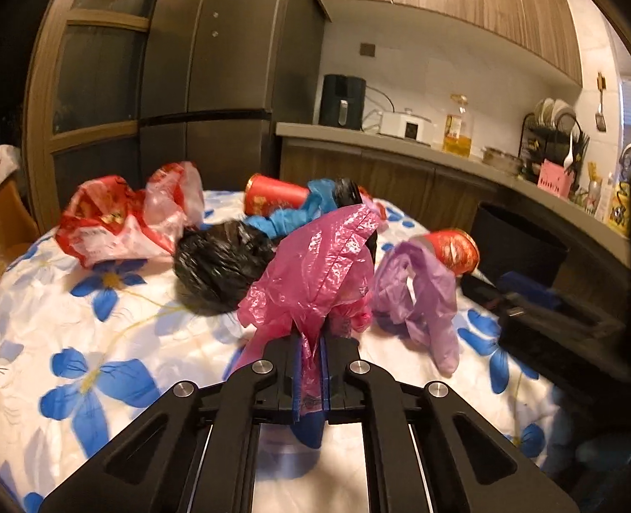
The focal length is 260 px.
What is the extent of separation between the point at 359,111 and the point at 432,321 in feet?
4.005

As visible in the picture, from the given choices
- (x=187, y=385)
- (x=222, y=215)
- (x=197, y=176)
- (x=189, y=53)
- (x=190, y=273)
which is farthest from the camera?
(x=189, y=53)

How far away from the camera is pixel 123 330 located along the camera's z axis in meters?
0.146

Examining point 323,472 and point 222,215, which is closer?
point 323,472

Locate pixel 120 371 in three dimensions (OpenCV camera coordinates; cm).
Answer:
(-12.6, 7.5, 11.5)

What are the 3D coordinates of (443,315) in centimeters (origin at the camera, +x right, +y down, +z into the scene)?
(10.1, 4.6, 17.8)

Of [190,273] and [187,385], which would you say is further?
[190,273]

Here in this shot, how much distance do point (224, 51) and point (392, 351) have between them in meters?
1.054

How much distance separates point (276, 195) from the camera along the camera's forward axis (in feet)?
1.120

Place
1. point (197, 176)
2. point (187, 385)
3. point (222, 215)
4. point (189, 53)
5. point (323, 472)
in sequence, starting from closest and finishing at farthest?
point (187, 385), point (323, 472), point (197, 176), point (222, 215), point (189, 53)

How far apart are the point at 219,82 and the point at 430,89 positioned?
3.712 ft

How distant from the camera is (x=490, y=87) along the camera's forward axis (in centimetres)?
98.6

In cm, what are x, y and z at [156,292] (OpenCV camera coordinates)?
(-14.3, 3.3, 19.5)

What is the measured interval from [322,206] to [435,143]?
1330mm

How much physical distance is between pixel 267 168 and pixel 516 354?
96.8cm

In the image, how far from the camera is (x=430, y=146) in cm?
107.6

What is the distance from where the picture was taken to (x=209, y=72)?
0.725m

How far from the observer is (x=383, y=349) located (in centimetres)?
19.2

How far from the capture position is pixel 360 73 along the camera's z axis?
3.845ft

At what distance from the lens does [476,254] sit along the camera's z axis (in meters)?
0.273

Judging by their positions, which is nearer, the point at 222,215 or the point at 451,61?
the point at 222,215

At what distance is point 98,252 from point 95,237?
0.048ft

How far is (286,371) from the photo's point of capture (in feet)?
0.264
